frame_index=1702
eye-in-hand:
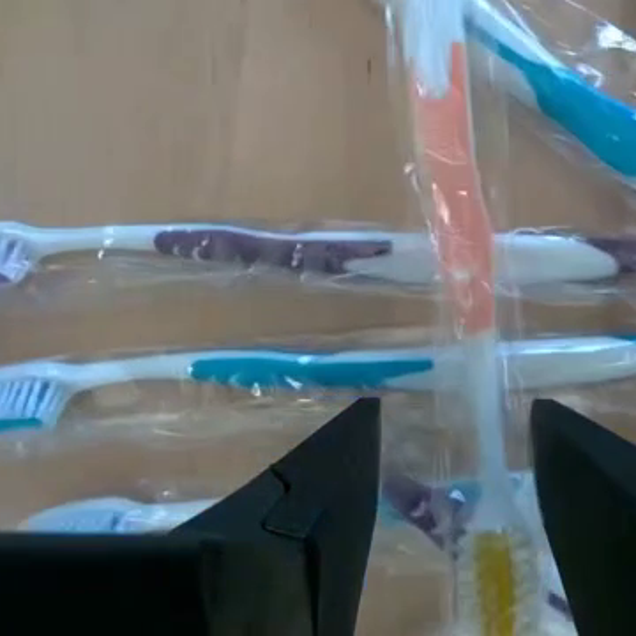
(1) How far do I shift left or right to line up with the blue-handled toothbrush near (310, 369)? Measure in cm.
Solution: Left 3.1 centimetres
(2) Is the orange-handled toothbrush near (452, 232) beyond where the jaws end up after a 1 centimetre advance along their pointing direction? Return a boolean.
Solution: True
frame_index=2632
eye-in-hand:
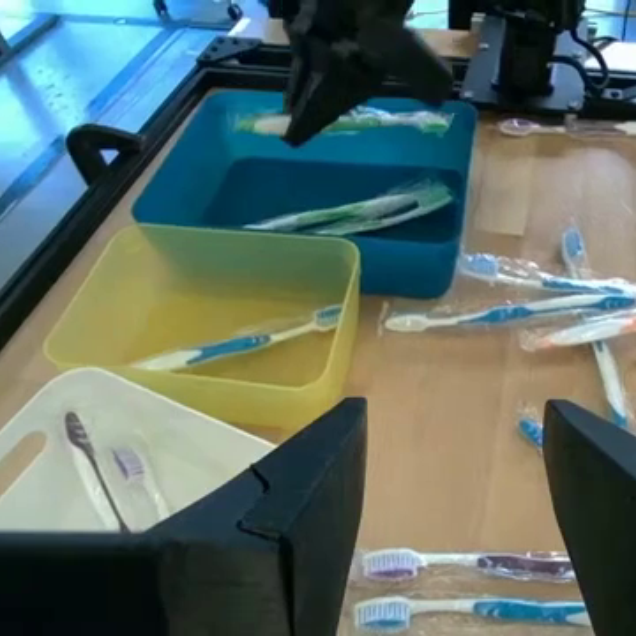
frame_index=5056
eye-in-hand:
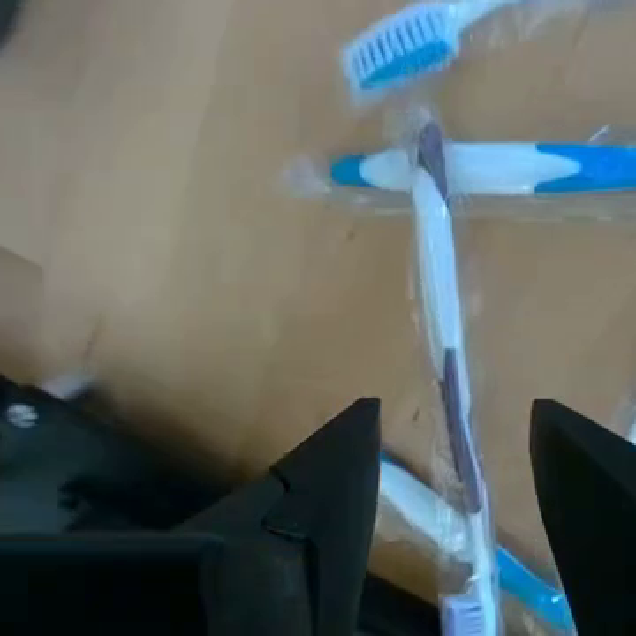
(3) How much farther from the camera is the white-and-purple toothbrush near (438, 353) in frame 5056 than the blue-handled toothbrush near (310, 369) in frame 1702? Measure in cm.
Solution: 3.6 centimetres
